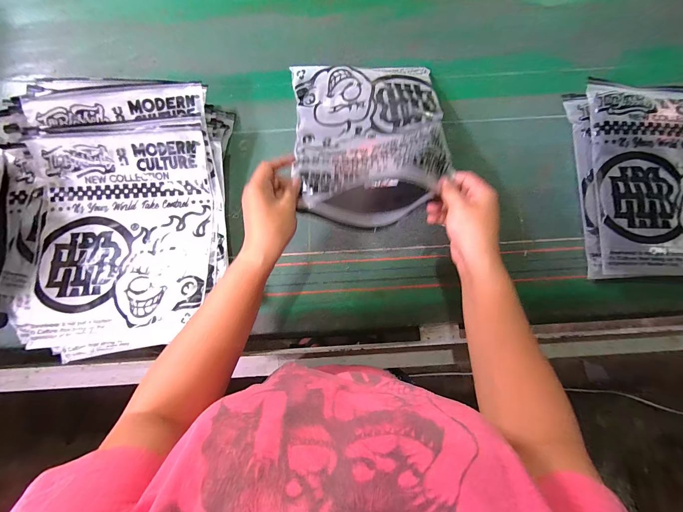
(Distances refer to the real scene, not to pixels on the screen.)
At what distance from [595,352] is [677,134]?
0.364 meters

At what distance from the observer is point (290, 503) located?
0.183m

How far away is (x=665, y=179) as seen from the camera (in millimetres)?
463

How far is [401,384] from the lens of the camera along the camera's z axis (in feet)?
1.005

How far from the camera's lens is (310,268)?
48.0cm

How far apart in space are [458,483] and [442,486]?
0.035 ft

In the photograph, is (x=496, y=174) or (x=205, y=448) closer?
(x=205, y=448)

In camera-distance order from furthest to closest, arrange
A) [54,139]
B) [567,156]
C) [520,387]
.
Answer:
[567,156] > [54,139] > [520,387]

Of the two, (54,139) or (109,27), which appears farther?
(109,27)

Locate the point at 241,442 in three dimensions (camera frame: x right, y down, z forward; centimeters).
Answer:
(-6.9, 12.9, 20.8)

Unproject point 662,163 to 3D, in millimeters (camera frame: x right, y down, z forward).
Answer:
(497, -143, 468)

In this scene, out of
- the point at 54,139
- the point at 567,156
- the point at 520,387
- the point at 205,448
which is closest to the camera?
the point at 205,448

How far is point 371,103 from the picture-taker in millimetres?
482

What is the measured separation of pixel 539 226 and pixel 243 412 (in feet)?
1.637

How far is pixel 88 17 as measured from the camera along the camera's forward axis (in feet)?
1.838

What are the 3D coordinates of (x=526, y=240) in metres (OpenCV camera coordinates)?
(0.297, -0.024, 0.485)

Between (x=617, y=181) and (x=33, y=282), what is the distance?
887mm

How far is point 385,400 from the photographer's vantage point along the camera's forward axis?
0.263 m

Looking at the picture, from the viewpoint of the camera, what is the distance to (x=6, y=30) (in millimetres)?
562

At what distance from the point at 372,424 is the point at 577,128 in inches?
22.31

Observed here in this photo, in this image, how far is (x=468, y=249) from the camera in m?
0.339

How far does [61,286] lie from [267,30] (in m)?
0.531

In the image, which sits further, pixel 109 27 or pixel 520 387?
pixel 109 27
